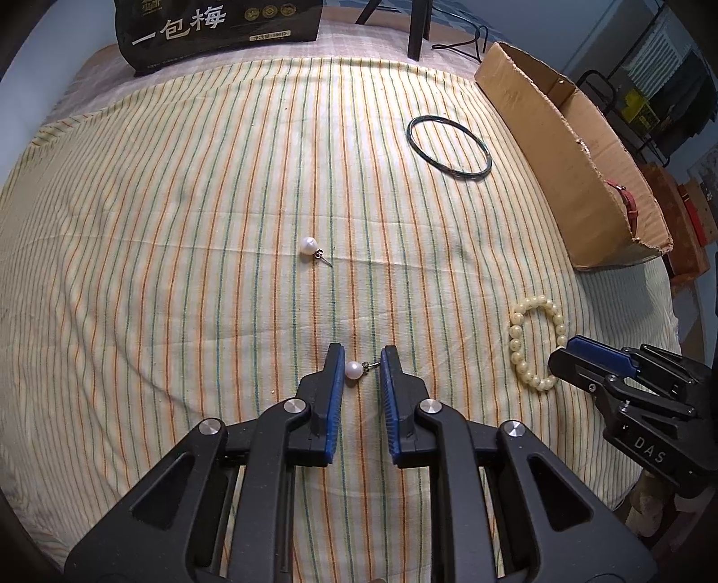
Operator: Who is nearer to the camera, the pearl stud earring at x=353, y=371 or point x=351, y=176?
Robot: Between the pearl stud earring at x=353, y=371 and point x=351, y=176, the one that comes first in depth is the pearl stud earring at x=353, y=371.
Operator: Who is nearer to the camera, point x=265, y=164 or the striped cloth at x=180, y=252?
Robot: Between point x=265, y=164 and the striped cloth at x=180, y=252, the one that comes first in depth is the striped cloth at x=180, y=252.
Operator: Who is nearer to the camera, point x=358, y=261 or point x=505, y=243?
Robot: Between point x=358, y=261 and point x=505, y=243, the one that comes first in depth is point x=358, y=261.
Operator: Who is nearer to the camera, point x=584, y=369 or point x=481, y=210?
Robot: Between point x=584, y=369 and point x=481, y=210, the one that comes first in depth is point x=584, y=369.
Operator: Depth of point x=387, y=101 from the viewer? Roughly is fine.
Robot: From where the picture was taken, point x=387, y=101 is about 0.19 m away.
